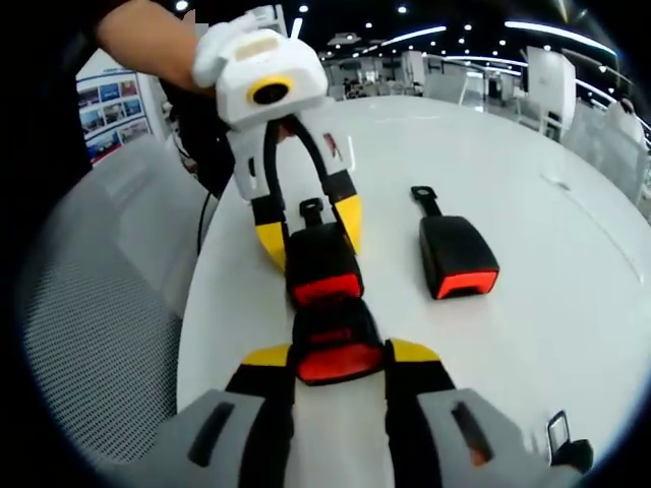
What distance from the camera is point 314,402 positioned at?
0.107 metres

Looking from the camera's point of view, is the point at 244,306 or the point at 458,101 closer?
the point at 244,306

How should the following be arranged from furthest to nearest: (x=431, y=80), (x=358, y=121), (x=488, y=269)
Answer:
(x=431, y=80) > (x=358, y=121) > (x=488, y=269)

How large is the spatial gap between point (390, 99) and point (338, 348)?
1477 mm

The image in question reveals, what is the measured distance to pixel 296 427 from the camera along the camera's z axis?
0.311ft

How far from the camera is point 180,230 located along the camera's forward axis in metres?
0.250

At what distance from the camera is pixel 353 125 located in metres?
0.581

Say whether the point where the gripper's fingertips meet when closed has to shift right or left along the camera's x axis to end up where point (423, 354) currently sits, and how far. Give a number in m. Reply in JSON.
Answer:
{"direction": "right", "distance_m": 0.039}

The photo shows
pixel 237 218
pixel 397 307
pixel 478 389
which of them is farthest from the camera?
pixel 237 218

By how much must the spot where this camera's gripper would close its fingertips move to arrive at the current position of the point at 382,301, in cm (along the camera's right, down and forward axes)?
(3.3, -2.4, 2.6)

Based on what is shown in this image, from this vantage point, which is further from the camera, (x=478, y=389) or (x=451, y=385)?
(x=478, y=389)

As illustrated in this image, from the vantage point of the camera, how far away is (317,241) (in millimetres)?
166

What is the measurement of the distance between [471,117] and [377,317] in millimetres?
910

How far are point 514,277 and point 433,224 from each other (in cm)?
9.2

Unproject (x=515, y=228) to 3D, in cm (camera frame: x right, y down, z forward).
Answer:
(20.6, -2.4, 17.7)

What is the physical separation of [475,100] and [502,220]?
6.324m

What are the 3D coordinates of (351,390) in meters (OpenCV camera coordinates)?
(0.011, 0.085, 0.109)

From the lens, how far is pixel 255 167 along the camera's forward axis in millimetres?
151

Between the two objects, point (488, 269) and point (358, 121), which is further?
point (358, 121)

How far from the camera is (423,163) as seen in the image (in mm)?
314

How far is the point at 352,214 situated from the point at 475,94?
256.56 inches

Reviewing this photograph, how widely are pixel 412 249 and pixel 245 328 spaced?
6.15 inches

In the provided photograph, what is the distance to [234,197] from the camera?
330mm

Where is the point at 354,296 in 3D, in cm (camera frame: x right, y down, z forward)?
(1.4, 3.0, 13.5)

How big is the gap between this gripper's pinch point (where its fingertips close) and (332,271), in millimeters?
49

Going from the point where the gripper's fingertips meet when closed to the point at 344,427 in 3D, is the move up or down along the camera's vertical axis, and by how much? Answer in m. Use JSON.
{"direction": "down", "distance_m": 0.040}

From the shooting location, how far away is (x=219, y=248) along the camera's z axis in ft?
0.766
